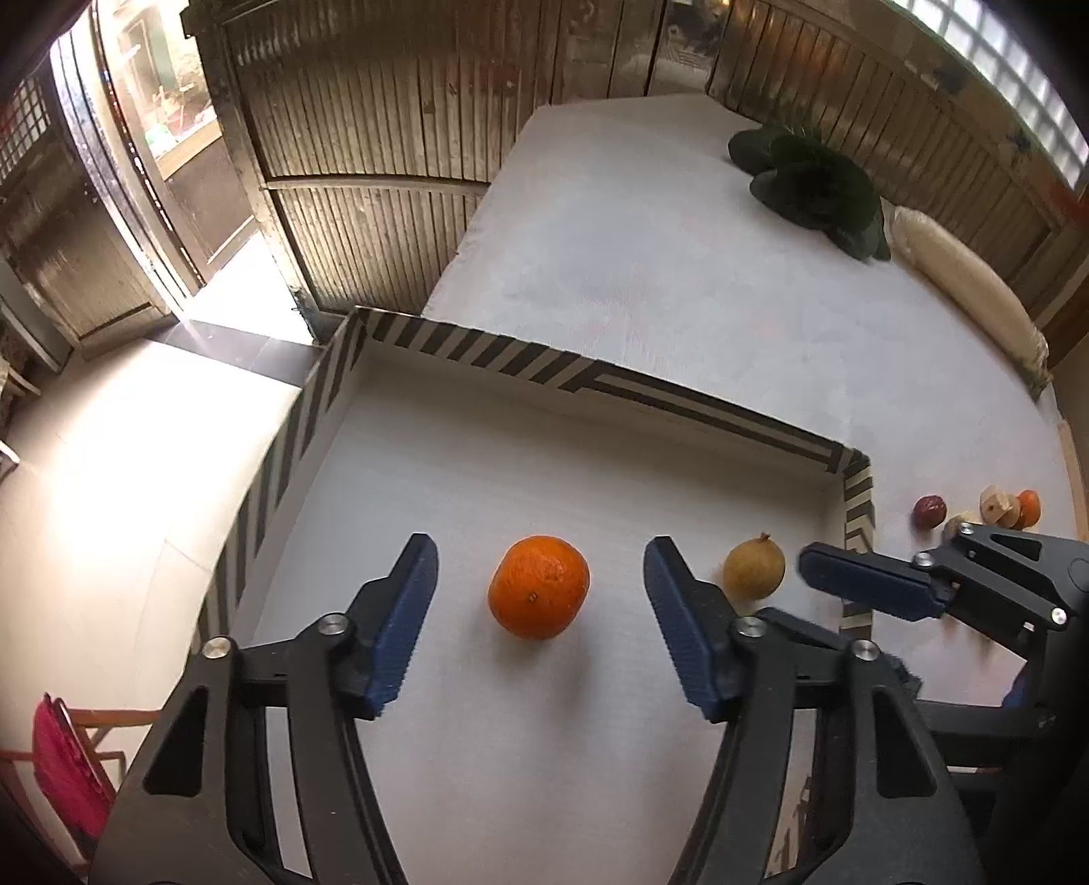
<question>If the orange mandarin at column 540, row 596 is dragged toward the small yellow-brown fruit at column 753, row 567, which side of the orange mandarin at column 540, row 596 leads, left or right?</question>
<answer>Right</answer>
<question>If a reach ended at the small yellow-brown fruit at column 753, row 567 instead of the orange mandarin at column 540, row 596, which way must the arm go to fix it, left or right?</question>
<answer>Left</answer>
